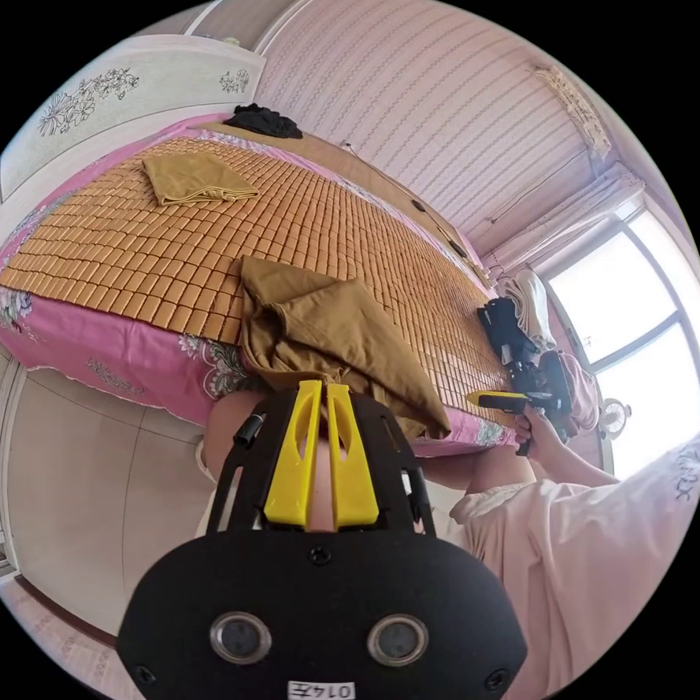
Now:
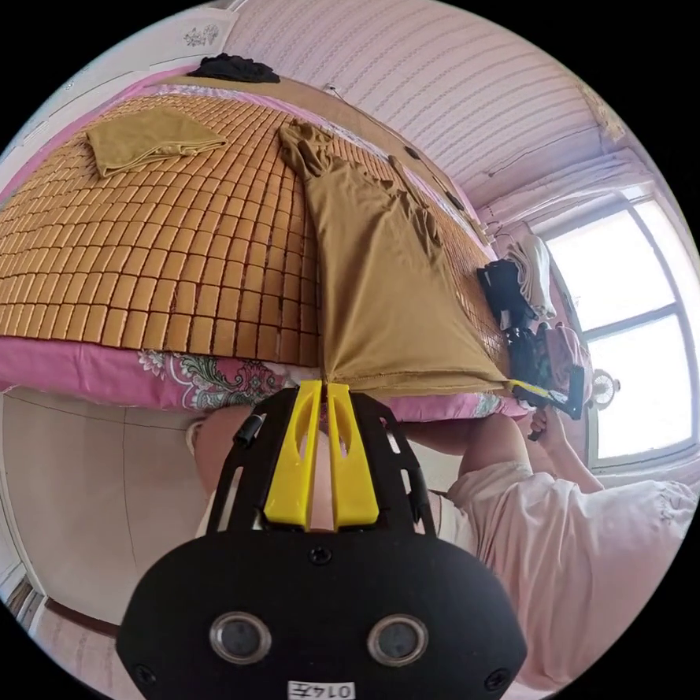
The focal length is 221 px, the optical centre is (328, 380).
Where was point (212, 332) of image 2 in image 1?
[238, 330]
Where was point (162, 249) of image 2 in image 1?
[207, 268]
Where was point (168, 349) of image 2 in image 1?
[204, 336]
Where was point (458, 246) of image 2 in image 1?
[458, 289]
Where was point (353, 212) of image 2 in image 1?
[358, 257]
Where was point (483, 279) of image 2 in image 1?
[484, 317]
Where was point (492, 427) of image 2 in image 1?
[496, 456]
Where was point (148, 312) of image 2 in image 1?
[192, 308]
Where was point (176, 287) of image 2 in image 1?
[216, 295]
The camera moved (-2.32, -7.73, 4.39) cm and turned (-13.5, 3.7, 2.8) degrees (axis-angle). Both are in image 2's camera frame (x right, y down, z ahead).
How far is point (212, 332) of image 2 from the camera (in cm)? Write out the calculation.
Same point in image 1: (238, 330)
Lens distortion: too large to triangulate
Depth by eye ≈ 21.8 cm
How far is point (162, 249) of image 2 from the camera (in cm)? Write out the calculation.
Same point in image 1: (207, 268)
Lens distortion: too large to triangulate
Depth by eye ≈ 19.6 cm
